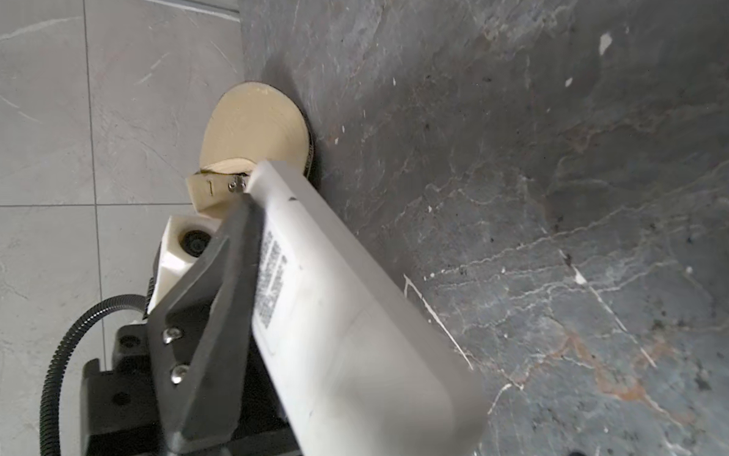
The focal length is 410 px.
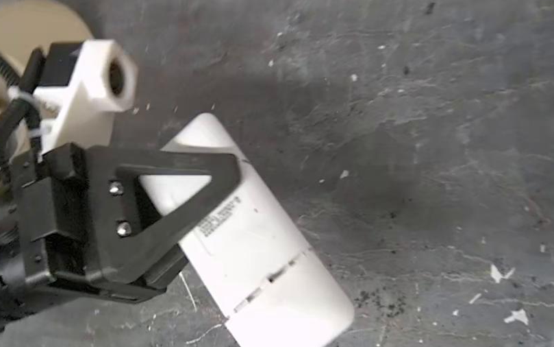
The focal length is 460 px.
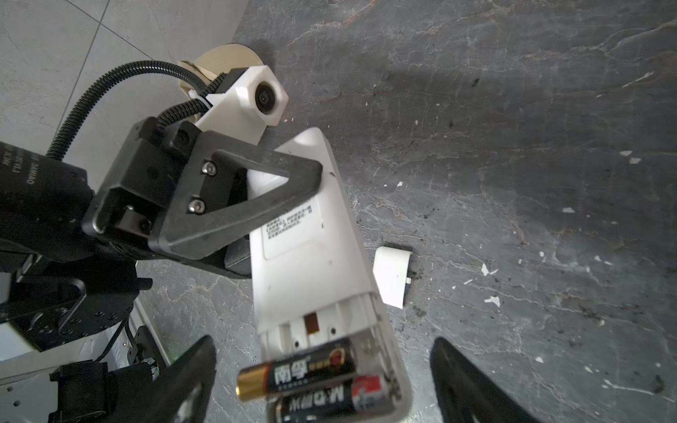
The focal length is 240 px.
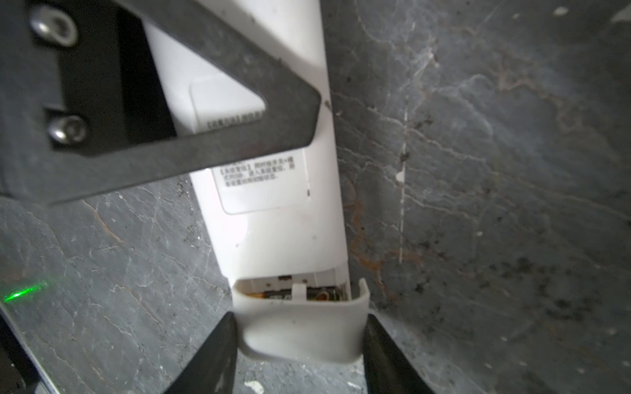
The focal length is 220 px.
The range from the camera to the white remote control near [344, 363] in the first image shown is 104 millimetres.
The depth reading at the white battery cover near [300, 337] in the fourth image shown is 83 millimetres.
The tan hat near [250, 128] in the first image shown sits 424 millimetres from the camera.
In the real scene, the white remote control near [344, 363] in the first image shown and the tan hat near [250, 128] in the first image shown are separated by 360 millimetres, point to point.
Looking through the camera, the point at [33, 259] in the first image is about 518 millimetres away.
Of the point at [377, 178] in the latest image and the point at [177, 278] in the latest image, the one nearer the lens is the point at [377, 178] in the latest image.
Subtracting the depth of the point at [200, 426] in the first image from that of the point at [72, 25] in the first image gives 417 millimetres.
